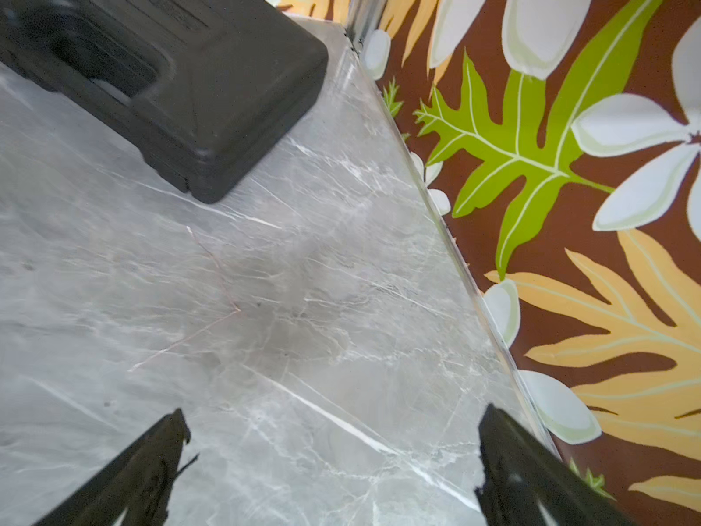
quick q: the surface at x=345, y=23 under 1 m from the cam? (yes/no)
Yes

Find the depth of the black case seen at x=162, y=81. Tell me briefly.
About 0.199 m.

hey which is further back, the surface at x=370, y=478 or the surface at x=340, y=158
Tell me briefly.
The surface at x=340, y=158 is the farther one.

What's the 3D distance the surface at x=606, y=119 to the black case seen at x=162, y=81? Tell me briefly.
About 0.339 m.

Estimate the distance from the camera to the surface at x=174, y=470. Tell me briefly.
Around 0.090 m.

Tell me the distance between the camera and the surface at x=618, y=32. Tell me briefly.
Roughly 0.235 m from the viewpoint.

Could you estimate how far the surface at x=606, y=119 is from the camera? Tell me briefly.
The depth is 0.250 m.

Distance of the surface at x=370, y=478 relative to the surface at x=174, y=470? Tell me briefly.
Close to 0.168 m.

